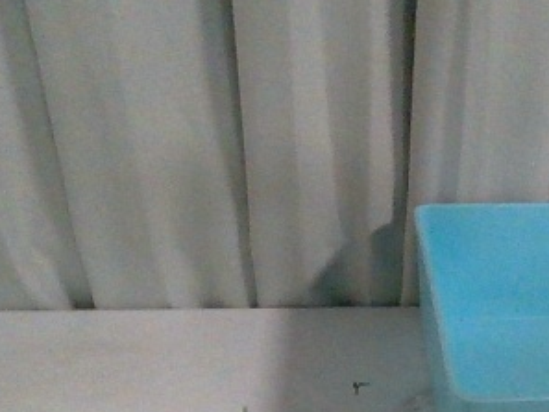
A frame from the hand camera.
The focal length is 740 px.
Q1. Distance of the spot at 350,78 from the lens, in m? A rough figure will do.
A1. approximately 0.53 m

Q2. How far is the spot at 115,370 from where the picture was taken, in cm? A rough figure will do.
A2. approximately 56 cm

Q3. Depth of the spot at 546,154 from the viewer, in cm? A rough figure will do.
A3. approximately 53 cm

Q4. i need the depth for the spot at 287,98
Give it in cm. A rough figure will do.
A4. approximately 53 cm

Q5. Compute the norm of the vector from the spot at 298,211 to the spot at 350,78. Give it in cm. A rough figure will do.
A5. approximately 11 cm

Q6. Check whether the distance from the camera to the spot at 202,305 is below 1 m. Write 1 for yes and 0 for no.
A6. 1

